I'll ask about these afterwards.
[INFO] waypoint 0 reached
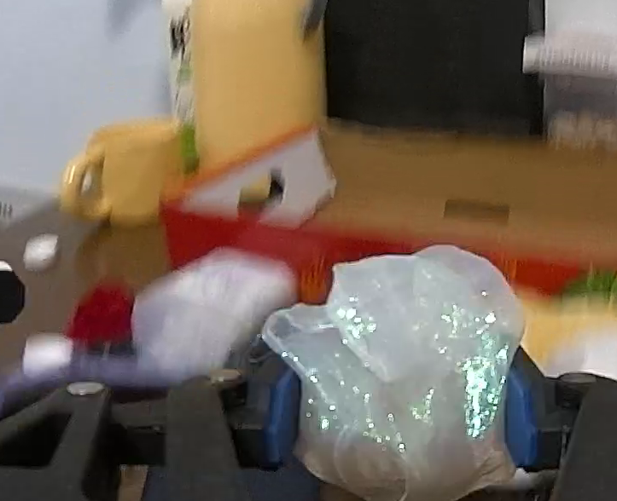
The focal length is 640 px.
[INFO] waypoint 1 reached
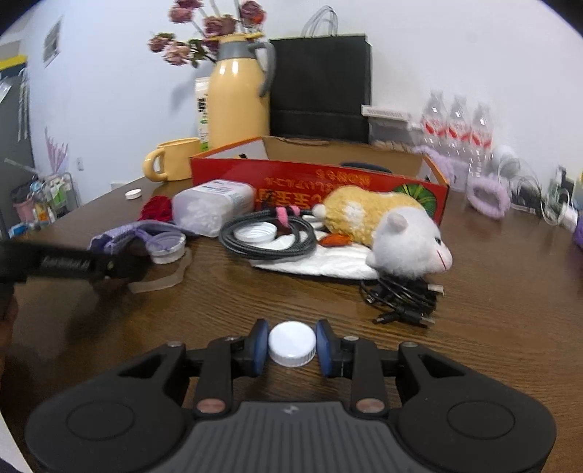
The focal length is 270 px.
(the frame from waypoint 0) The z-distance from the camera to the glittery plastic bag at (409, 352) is 11.8 cm.
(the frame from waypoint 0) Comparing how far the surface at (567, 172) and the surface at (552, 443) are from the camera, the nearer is the surface at (552, 443).
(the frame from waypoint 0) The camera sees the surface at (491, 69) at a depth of 62.1 cm.
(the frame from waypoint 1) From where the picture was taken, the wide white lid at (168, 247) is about 23.9 cm away.
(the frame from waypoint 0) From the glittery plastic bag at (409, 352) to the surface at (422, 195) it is 47.4 cm.
